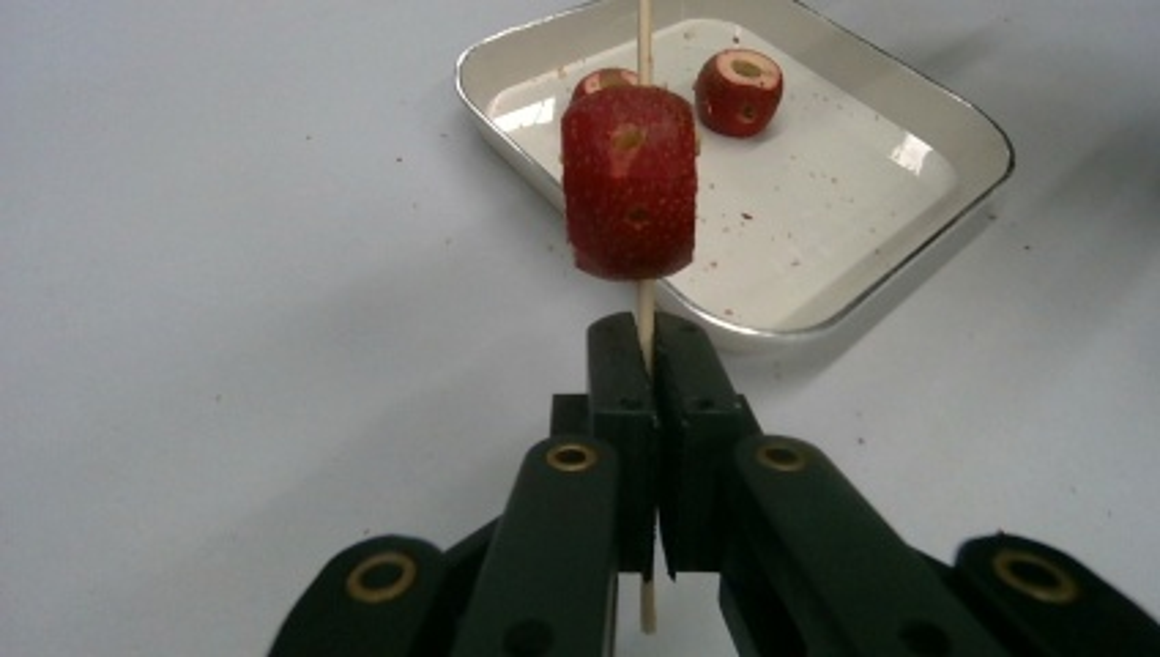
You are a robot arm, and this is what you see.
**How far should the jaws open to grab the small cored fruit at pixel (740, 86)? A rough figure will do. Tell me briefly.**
I'd put it at 3 cm.

